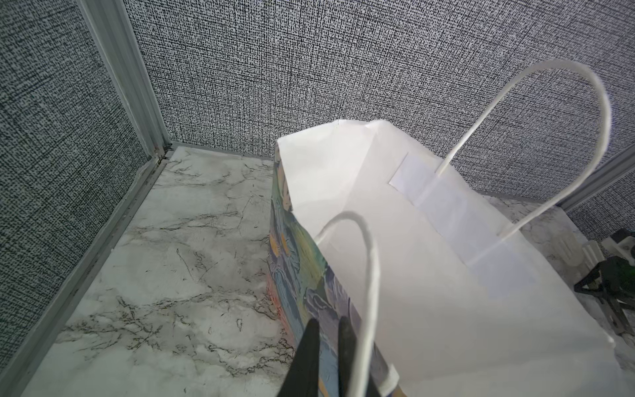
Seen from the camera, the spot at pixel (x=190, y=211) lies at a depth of 39.7 cm.
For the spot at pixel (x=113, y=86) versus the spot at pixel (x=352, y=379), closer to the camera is the spot at pixel (x=352, y=379).
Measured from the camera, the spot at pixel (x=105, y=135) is 38.9 cm away.
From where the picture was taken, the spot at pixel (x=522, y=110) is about 49.5 cm away.
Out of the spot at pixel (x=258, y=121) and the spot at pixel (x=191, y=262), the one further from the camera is the spot at pixel (x=258, y=121).
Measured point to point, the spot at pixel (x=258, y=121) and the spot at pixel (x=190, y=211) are 23.1 cm apart.
